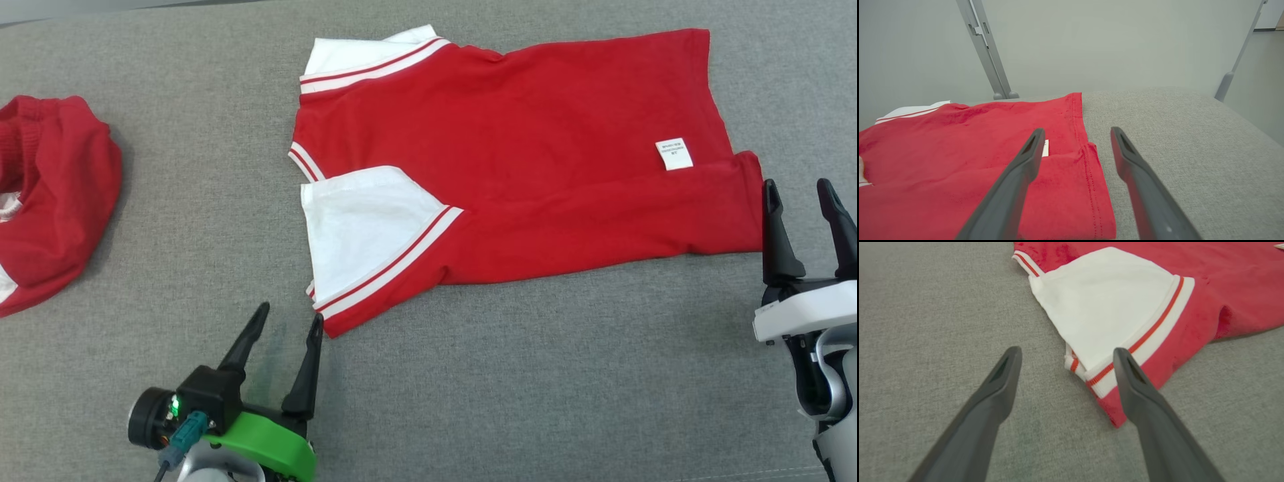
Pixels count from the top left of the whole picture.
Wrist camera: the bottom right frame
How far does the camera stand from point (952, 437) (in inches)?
2.50

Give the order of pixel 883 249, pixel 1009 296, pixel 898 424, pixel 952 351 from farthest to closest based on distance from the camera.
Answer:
pixel 883 249 → pixel 1009 296 → pixel 952 351 → pixel 898 424

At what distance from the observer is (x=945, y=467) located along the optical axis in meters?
0.06

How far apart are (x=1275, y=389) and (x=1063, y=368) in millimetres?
155

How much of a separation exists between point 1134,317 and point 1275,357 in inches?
4.81

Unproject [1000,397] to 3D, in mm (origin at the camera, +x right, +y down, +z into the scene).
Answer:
(-26, 13, 81)

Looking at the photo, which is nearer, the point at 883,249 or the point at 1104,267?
the point at 1104,267

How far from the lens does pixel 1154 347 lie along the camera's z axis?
0.497 feet

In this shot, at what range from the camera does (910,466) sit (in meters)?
0.12

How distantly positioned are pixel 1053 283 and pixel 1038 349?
0.07 meters

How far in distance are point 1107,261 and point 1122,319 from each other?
0.08 meters

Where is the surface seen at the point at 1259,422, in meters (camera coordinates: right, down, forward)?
(0.122, 0.039, 0.150)

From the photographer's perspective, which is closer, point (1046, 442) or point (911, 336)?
point (1046, 442)

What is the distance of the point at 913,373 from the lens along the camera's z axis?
5.62 inches

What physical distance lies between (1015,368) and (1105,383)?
59mm

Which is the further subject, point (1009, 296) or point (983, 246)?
point (983, 246)

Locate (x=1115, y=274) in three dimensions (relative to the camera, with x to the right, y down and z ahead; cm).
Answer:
(3.9, -7.7, 19.3)

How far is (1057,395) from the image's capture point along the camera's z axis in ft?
0.47

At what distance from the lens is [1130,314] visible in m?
0.17

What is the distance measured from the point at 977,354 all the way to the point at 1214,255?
29.7 centimetres

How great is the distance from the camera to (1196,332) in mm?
165

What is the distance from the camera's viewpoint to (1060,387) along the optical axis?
148 millimetres

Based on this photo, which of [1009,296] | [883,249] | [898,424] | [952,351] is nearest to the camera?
[898,424]
